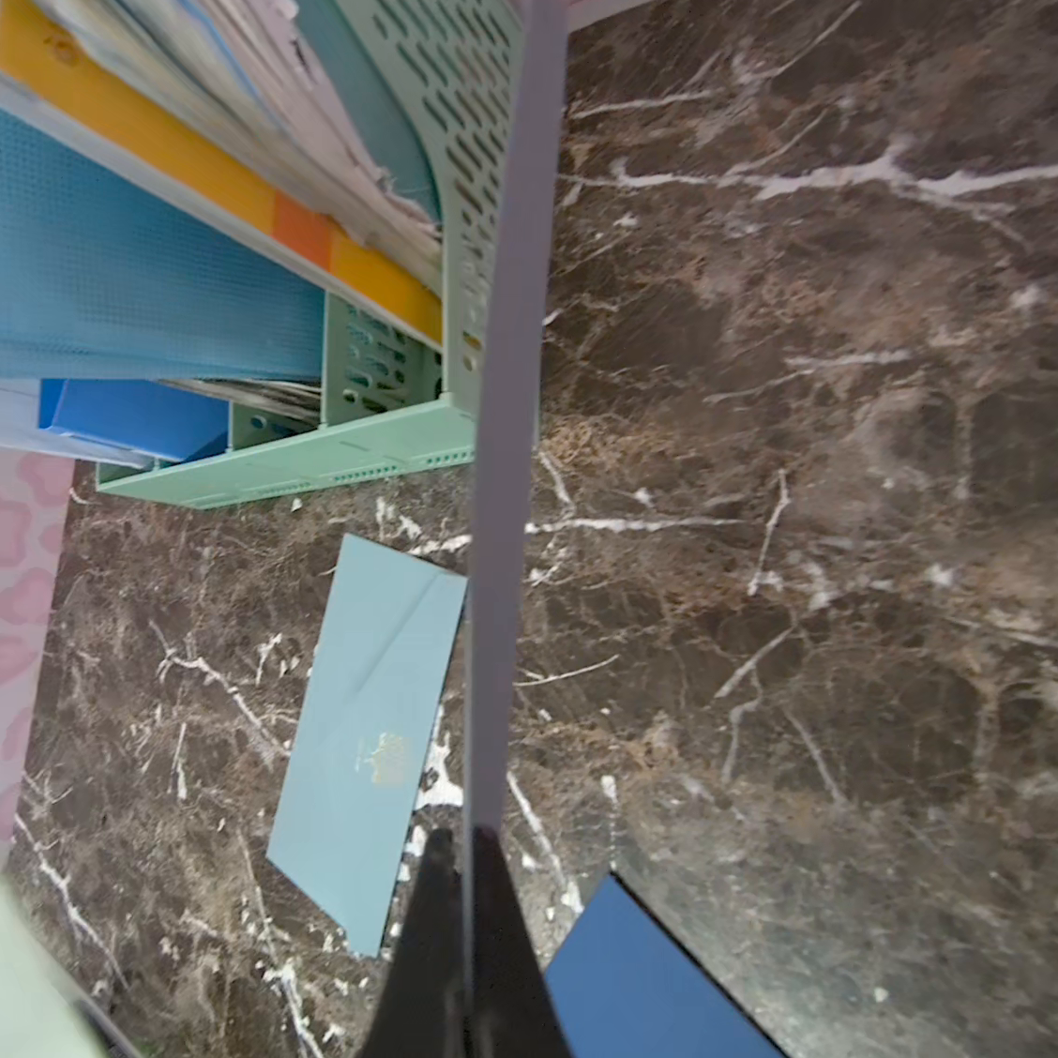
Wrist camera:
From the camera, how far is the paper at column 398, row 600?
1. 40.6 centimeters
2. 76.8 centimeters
1.
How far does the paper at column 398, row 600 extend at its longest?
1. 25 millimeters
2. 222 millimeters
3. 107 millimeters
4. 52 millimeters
2.
